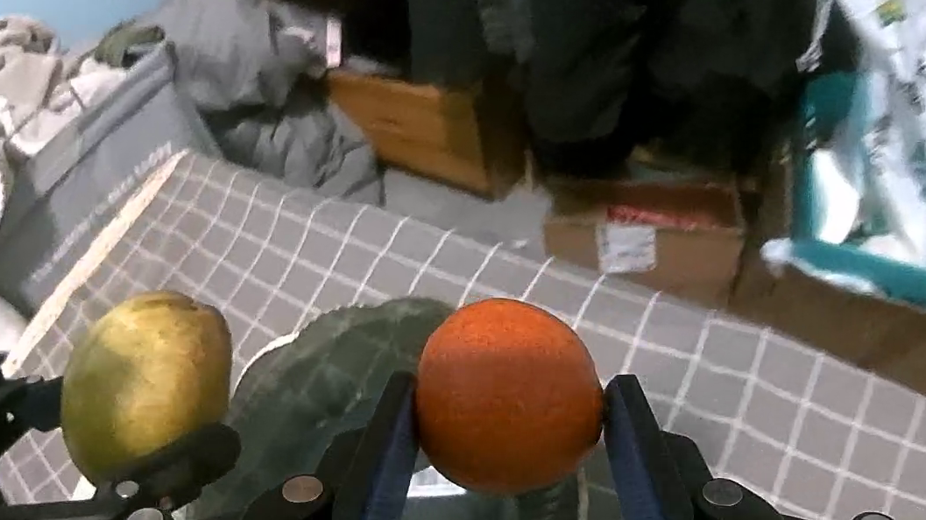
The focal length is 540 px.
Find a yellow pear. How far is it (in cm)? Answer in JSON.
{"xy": [148, 374], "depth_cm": 13.7}
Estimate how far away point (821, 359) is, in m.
0.30
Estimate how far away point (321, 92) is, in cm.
92.7
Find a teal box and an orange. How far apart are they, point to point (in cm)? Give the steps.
Teal box: pixel (878, 270), depth ~ 39.1 cm
Orange: pixel (508, 401), depth ~ 10.1 cm
Gap in the image plane ~ 31.8 cm
Depth gap = 39.1 - 10.1 = 29.0 cm
Total distance = sqrt(gap in the image plane**2 + depth gap**2) = sqrt(31.8**2 + 29.0**2) = 43.0 cm
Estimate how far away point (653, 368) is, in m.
0.32
